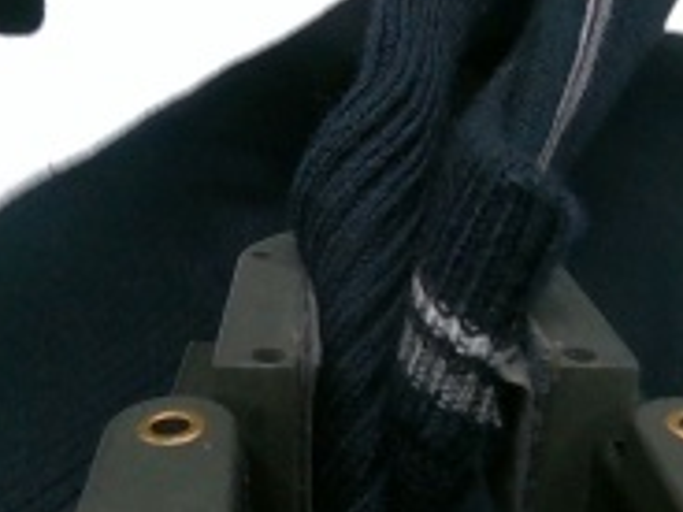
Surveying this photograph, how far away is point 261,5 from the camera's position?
38.8 cm

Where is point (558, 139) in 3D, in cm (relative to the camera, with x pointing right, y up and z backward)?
(2.9, 1.6, -10.9)

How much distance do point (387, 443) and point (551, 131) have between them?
4.9 centimetres

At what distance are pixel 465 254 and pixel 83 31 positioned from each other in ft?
1.059

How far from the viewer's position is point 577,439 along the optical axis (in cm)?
7.9

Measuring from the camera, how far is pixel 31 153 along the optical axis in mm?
285

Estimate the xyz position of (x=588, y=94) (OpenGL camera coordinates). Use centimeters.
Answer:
(3.6, 2.3, -11.8)

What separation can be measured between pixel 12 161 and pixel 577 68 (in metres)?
0.220

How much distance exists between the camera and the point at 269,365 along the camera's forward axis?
0.077m

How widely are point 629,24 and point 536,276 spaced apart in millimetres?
64

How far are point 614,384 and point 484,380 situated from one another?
0.52 inches

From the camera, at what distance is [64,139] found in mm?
292

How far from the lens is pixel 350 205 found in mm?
98

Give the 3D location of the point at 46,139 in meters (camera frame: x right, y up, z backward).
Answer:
(-0.107, 0.043, -0.293)

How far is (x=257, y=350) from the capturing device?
0.080 metres

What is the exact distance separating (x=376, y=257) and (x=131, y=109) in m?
0.236

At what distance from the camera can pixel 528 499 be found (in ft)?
0.261

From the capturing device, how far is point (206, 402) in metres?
0.075
